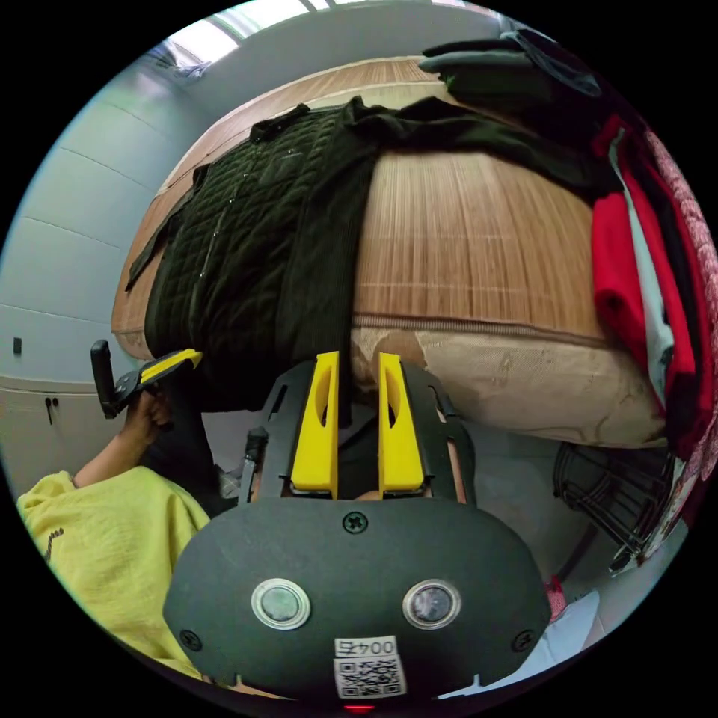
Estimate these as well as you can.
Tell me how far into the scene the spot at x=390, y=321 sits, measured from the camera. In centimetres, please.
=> Around 21.1 cm.
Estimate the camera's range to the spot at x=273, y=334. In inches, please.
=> Around 9.9 in.
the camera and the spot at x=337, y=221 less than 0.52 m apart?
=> Yes.
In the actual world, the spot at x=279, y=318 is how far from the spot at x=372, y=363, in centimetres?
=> Around 12.9 cm.
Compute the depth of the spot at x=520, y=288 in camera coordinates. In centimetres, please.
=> Around 16.9 cm.
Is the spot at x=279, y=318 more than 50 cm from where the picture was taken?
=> No.
